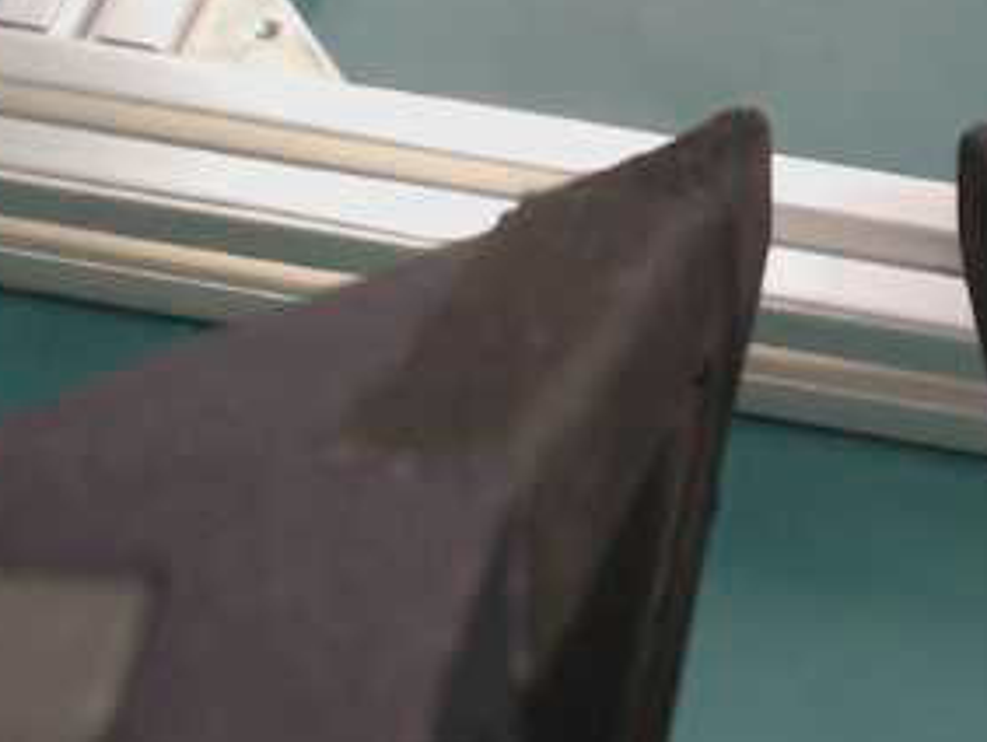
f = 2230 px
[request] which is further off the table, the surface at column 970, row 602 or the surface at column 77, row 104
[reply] the surface at column 77, row 104
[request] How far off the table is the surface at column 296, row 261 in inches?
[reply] 0.7 inches
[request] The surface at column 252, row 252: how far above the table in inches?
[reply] 0.7 inches
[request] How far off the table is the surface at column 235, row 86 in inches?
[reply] 1.1 inches
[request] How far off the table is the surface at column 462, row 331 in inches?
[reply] 9.0 inches
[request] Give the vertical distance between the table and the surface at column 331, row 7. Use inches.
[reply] 0.0 inches
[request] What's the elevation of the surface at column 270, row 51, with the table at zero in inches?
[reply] 0.8 inches
